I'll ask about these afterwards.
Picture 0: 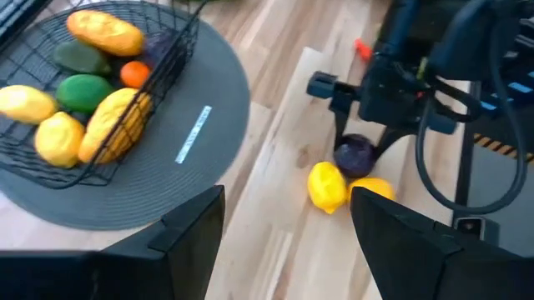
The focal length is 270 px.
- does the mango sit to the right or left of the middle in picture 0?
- left
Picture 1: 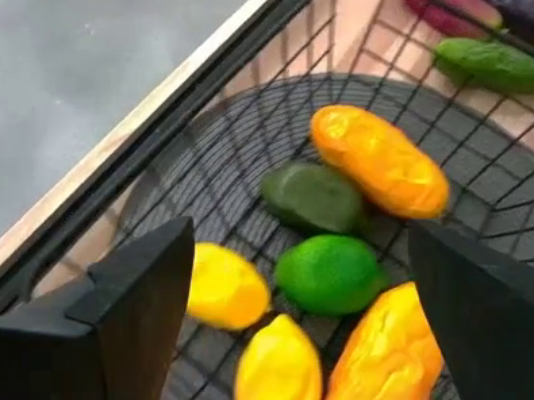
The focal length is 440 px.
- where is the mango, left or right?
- right
